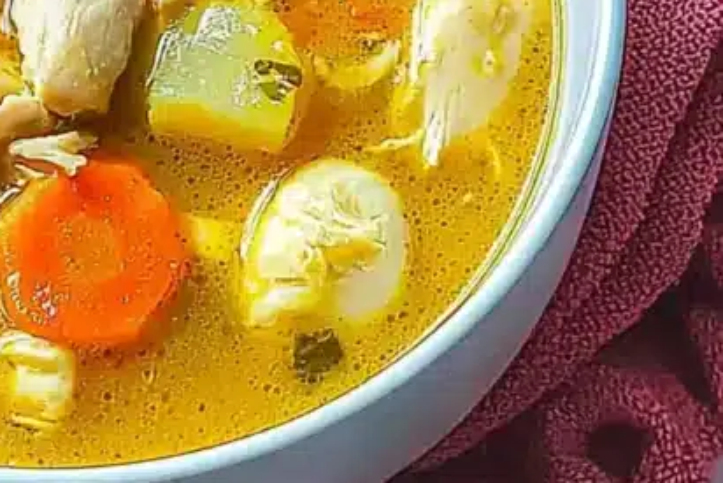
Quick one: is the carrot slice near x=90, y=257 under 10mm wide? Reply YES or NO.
NO
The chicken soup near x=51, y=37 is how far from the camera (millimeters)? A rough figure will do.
Roughly 487mm.
